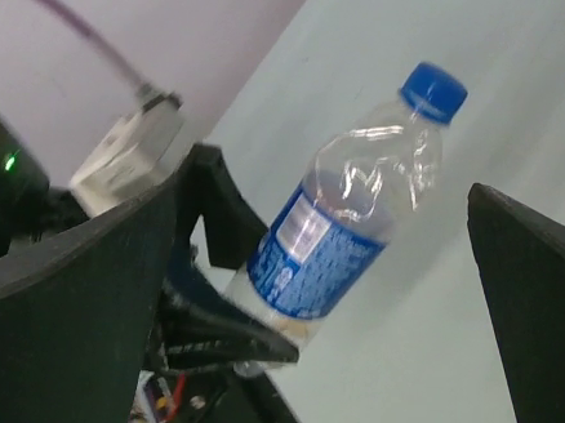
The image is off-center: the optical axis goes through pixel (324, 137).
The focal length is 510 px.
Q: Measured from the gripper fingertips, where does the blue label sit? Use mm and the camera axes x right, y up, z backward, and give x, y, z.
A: (-8, -53, -139)
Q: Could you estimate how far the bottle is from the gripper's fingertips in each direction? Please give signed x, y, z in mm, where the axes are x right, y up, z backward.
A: (26, -4, -117)
